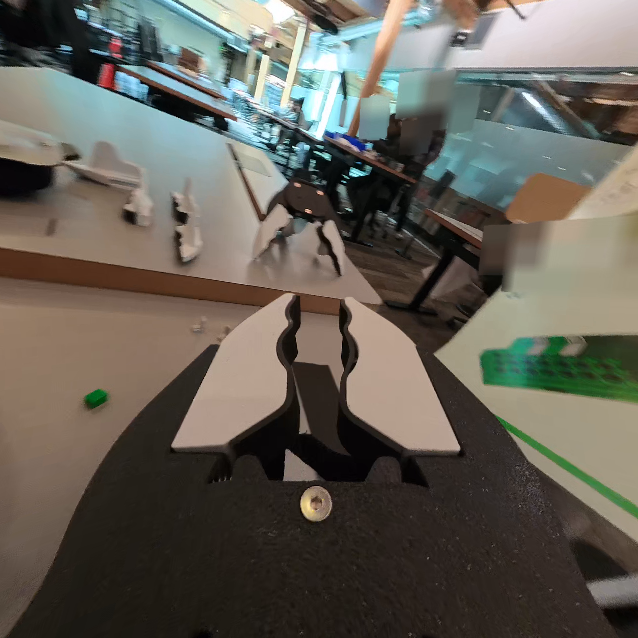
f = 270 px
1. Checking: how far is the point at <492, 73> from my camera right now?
It's about 385.8 centimetres away.
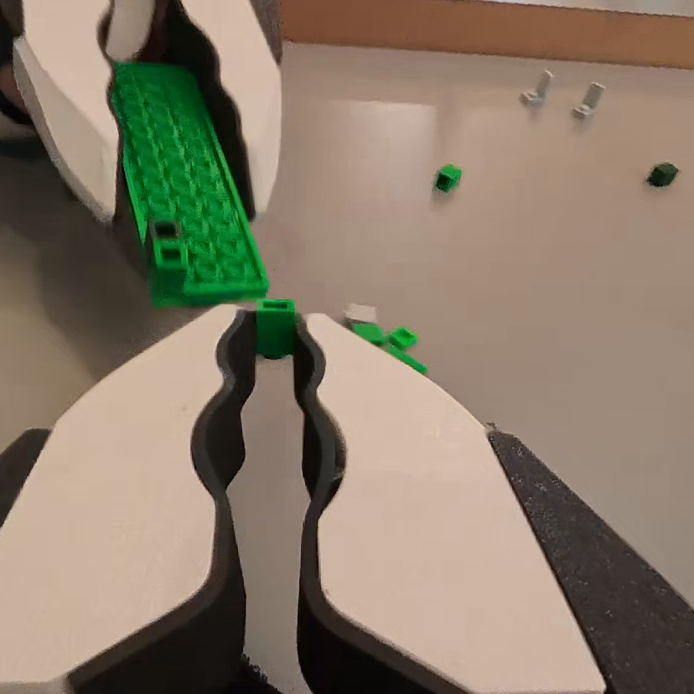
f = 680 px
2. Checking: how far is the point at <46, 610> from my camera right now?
It's about 6.6 centimetres away.
